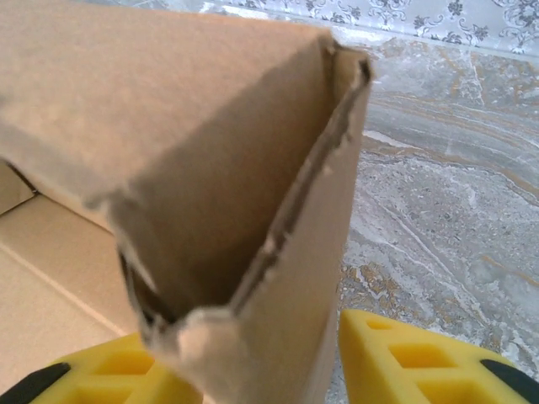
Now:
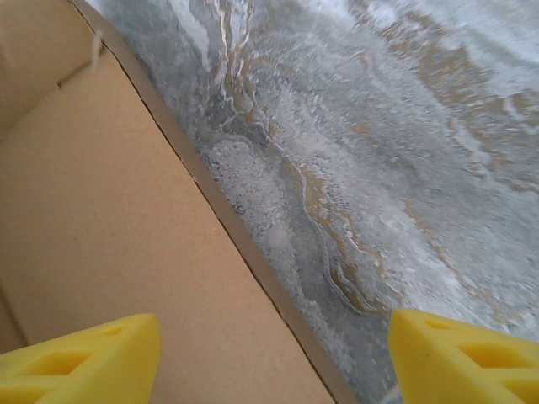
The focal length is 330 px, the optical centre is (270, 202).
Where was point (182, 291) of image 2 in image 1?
out of view
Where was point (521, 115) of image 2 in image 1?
[368, 282]
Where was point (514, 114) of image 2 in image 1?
[362, 281]
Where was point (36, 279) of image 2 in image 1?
out of view
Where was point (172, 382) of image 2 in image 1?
out of view
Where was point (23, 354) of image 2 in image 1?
on the gripper
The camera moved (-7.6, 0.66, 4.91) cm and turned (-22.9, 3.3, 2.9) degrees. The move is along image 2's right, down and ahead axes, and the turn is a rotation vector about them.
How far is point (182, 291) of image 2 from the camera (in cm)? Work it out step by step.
In image 1: out of view, so can't triangulate
Depth ≈ 19.1 cm
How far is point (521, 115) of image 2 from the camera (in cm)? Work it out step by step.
In image 1: (368, 282)
Lens distortion: small
Without the rotation = (368, 282) rotated by (22.9, -3.3, -2.9) degrees = (347, 143)
Parallax in x = 347 − 521 = -174 px
Pixels from centre = 347 − 270 = 77 px
Depth = (focal length × move right − pixels from centre × move ahead) ÷ parallax = (330 × (-7.6) − 77 × 4.91) ÷ (-174) = (-2508 − 378.07) ÷ (-174) = -2886.07 ÷ (-174) = 16.6 cm
